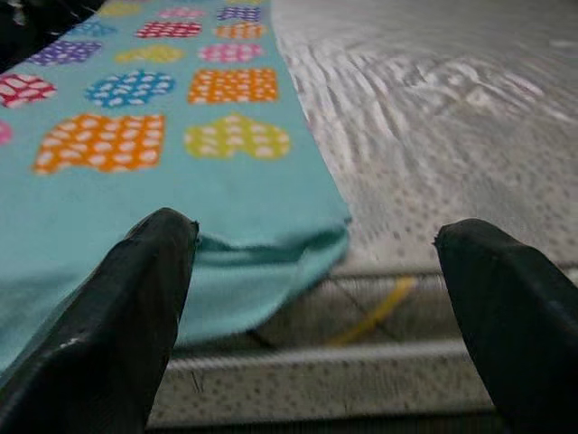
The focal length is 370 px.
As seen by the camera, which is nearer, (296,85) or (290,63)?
(296,85)

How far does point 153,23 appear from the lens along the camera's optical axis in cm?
89.9

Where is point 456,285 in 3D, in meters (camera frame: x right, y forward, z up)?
(0.041, 0.092, -0.018)

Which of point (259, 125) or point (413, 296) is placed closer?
point (413, 296)

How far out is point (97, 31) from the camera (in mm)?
830

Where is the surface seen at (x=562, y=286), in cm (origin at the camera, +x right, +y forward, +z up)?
(4.8, 6.5, -1.3)

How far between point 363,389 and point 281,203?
199 millimetres

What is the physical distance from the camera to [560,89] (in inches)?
25.30

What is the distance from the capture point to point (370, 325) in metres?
0.312

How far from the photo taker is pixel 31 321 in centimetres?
26.9

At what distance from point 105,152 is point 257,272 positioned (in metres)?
0.265

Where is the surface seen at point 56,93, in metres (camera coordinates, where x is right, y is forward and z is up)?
(-0.355, 0.557, 0.182)

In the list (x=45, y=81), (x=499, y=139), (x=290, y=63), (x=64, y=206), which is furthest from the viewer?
(x=290, y=63)

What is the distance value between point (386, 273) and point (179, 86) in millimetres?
462

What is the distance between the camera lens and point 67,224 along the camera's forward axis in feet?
1.074

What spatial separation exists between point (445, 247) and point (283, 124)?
42.1cm

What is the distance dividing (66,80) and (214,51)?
27.5 cm

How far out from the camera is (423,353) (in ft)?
1.083

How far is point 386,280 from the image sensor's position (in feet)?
0.997

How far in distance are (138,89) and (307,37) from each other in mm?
451

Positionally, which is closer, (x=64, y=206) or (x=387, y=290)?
(x=387, y=290)

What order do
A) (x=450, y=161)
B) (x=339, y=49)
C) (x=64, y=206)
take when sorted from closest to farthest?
(x=64, y=206) → (x=450, y=161) → (x=339, y=49)

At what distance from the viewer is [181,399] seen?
35.3 centimetres
